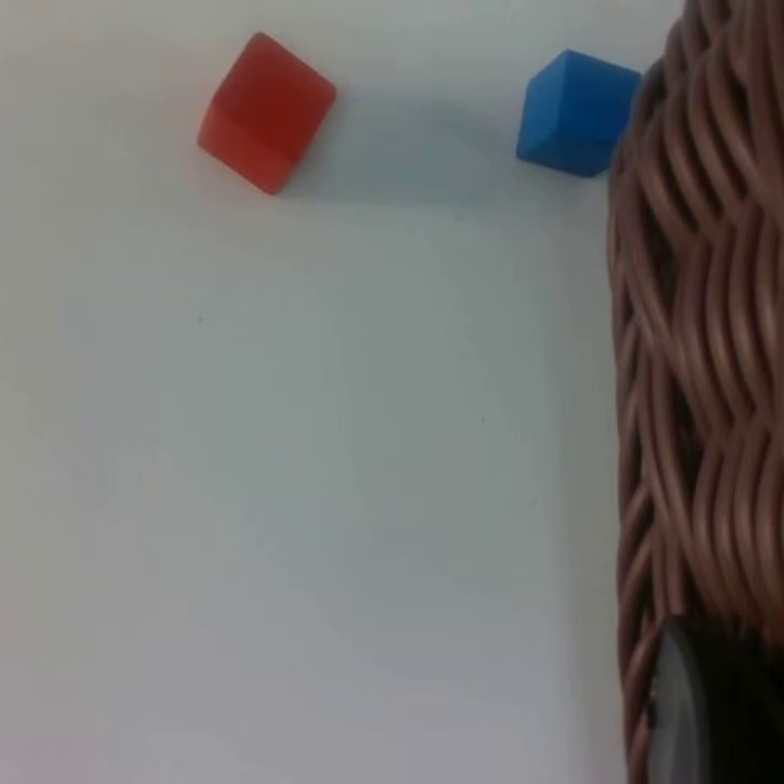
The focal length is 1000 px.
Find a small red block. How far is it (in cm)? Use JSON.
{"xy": [267, 111], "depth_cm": 29.1}
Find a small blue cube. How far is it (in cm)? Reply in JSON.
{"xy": [577, 111], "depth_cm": 32.7}
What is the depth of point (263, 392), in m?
0.309
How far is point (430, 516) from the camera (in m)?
0.322
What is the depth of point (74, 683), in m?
0.279
